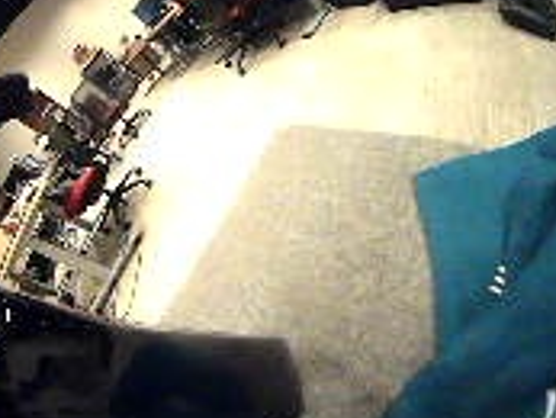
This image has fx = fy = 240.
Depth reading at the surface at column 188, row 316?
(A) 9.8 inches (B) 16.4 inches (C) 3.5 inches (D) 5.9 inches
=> (A)
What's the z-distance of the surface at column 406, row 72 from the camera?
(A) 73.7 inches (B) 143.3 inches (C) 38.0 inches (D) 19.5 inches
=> (C)
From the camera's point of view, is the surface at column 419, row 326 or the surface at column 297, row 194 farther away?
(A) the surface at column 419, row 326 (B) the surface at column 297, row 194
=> (B)
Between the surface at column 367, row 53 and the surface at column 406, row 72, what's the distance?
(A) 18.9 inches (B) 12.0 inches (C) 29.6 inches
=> (B)
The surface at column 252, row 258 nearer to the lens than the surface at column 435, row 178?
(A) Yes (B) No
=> (B)
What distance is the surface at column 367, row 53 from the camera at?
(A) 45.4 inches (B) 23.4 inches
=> (A)
